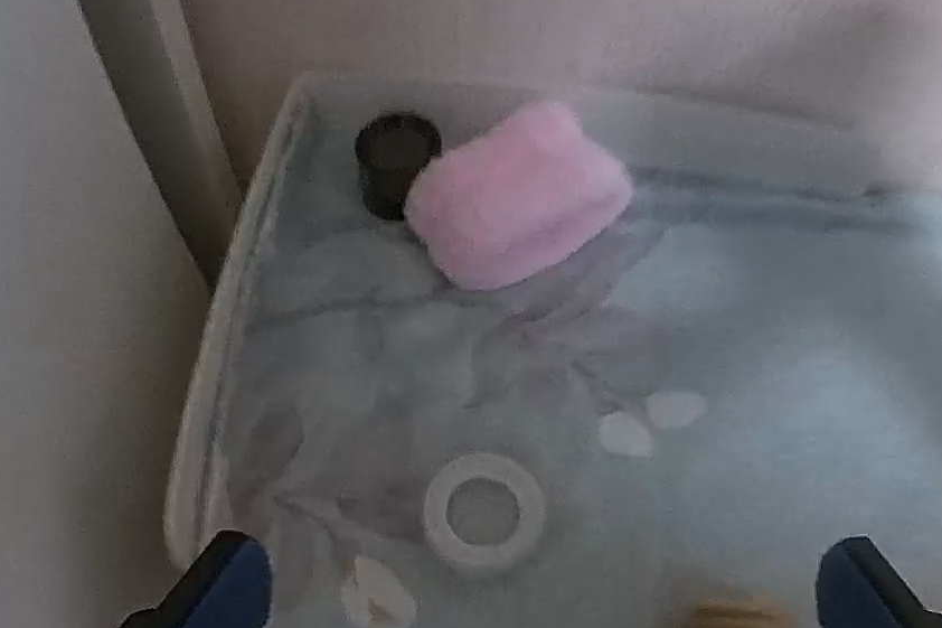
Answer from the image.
**Question:** If the left arm grips the black cap at (394, 158) across its width and the right arm grips the pink roll the same way, which arm's gripper is open narrower, right arm or left arm?
1. left arm 2. right arm
**Answer:** 1. left arm

**Question:** Which would leave more of the scene visible when the robot holds it up to its camera, the pink roll or the black cap at (394, 158)?
1. the pink roll 2. the black cap
**Answer:** 2. the black cap

